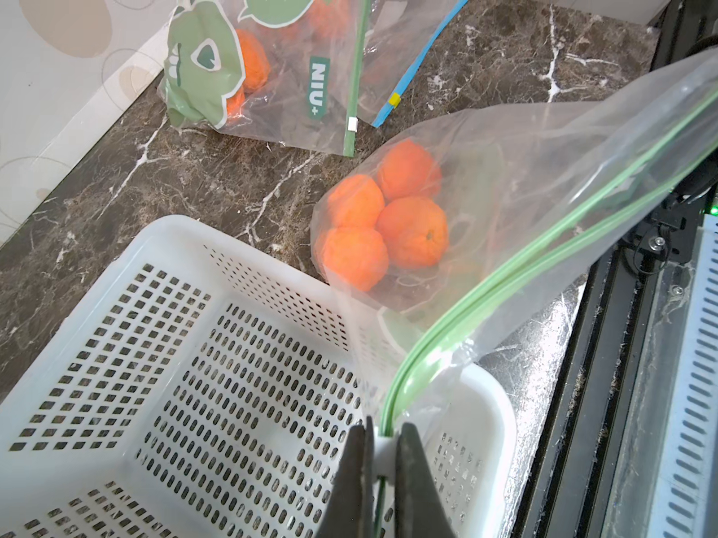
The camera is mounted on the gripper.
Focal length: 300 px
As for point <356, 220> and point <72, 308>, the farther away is point <72, 308>.
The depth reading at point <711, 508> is 9.1 inches.
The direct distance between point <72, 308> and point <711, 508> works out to 27.2 inches.
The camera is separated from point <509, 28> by 17.7 inches.
